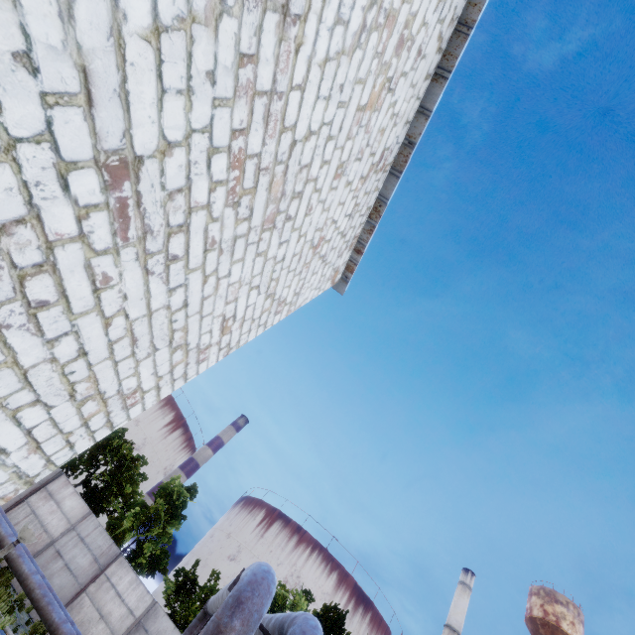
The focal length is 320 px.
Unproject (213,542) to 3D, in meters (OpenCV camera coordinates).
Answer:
(-25.61, 55.52, 78.44)

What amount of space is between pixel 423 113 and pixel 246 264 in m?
4.50

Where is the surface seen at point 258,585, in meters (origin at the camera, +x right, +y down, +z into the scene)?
(-0.88, 4.00, 4.73)

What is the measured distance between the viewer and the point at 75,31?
1875 millimetres

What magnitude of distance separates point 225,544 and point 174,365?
90524mm

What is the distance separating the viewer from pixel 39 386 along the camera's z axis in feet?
10.8

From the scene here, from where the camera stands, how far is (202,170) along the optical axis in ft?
10.4

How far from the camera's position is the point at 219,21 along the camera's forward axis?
244 cm

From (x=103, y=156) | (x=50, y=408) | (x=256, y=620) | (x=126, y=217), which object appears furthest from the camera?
(x=256, y=620)

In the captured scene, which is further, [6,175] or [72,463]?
[72,463]

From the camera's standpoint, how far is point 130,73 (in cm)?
221

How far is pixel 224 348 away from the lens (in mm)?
6113

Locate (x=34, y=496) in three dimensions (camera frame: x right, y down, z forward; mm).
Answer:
(-15376, 9721, 17234)

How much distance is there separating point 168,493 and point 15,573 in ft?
29.1

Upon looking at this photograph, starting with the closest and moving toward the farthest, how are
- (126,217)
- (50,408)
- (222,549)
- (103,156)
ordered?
1. (103,156)
2. (126,217)
3. (50,408)
4. (222,549)

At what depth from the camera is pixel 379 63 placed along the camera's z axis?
428cm

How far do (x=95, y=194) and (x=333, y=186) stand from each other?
12.3 ft

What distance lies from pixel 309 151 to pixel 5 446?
16.3ft

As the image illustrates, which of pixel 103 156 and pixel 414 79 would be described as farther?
pixel 414 79

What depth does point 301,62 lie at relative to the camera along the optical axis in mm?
3270

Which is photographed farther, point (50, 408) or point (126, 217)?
point (50, 408)

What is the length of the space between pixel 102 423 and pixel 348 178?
5.52 metres

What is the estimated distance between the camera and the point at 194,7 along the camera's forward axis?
2.26 m
